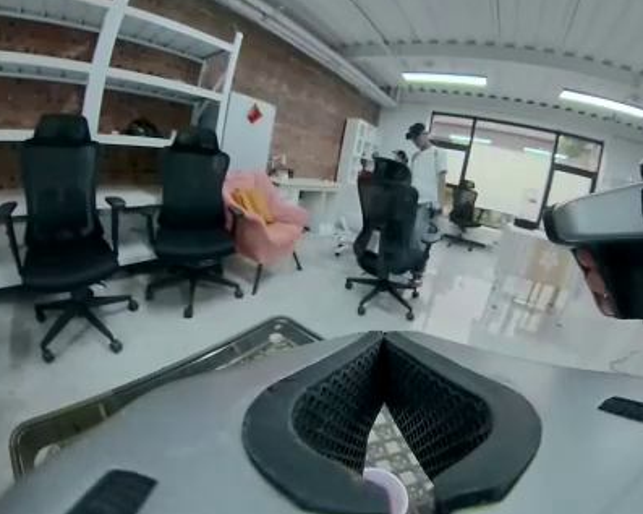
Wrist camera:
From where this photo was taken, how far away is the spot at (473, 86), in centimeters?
approx. 291.2cm
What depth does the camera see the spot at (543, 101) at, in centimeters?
approx. 240.9cm
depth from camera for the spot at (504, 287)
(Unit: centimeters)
approx. 224.6cm
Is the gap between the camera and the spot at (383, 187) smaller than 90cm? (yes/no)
no
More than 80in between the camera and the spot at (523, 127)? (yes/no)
yes
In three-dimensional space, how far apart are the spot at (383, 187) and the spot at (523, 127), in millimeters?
approx. 3883mm
